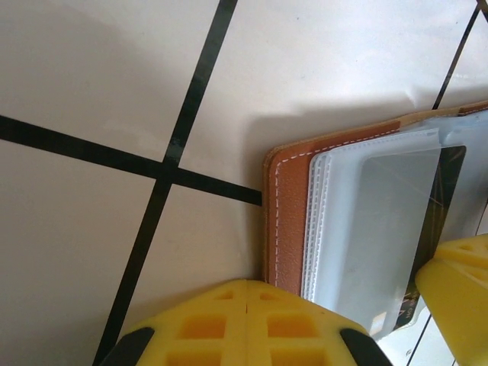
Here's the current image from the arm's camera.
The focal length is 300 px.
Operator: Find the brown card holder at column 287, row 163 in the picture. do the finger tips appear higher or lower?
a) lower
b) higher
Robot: a) lower
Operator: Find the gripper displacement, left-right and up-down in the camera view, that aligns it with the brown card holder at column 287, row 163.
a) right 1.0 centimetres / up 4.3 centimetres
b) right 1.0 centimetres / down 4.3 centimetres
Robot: a) right 1.0 centimetres / up 4.3 centimetres
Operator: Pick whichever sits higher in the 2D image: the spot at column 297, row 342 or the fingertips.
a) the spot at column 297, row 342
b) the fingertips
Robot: b) the fingertips
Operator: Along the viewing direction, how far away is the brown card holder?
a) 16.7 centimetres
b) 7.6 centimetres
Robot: b) 7.6 centimetres
